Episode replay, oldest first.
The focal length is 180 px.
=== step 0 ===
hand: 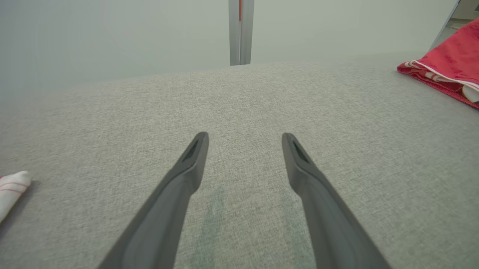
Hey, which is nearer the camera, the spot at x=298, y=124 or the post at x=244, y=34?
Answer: the spot at x=298, y=124
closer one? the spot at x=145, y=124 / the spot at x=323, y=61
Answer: the spot at x=145, y=124
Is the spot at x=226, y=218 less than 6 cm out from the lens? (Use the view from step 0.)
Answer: nope
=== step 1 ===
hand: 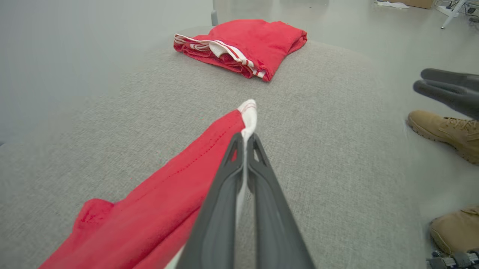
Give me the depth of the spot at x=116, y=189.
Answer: 15.8 cm
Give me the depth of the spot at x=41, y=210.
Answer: 14.5 cm
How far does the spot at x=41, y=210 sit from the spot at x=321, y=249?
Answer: 23.3 cm
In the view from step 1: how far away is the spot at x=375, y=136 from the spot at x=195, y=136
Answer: 21.4 cm
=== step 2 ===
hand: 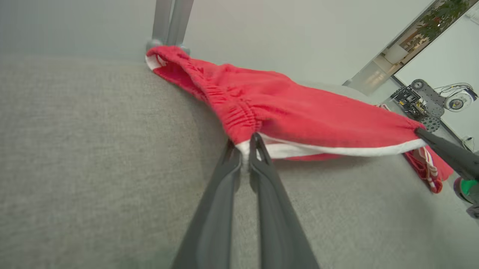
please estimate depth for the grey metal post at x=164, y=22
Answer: 41.8 cm
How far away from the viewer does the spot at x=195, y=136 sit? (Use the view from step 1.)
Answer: 19.9 cm
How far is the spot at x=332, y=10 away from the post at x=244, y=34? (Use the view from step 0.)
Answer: 32.1 cm
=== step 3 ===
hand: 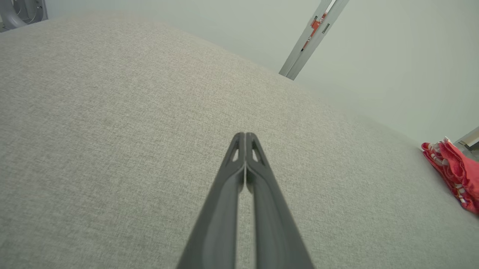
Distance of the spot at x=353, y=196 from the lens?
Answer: 23.6 cm
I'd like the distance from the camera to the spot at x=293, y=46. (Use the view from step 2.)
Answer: 64.9 cm
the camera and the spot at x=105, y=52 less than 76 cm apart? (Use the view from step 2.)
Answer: yep
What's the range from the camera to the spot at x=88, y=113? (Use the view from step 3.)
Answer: 17.3 cm
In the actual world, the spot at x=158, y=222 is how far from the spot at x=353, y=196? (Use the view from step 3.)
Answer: 23.5 cm
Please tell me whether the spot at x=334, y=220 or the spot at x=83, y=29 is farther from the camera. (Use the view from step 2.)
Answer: the spot at x=83, y=29
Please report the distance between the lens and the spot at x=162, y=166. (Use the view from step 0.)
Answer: 15.1 cm
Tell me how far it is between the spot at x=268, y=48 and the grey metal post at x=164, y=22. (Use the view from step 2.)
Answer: 33.1 cm
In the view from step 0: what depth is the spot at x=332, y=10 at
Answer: 61.1 cm
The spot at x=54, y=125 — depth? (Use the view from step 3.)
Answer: 15.4 cm
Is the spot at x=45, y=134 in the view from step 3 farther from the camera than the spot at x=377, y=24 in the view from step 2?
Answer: nope
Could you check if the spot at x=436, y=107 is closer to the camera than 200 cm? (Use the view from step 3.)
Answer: yep
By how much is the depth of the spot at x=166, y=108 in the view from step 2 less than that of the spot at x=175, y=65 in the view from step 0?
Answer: 41.8 cm
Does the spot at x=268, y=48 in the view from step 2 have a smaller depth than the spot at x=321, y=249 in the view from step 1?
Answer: nope
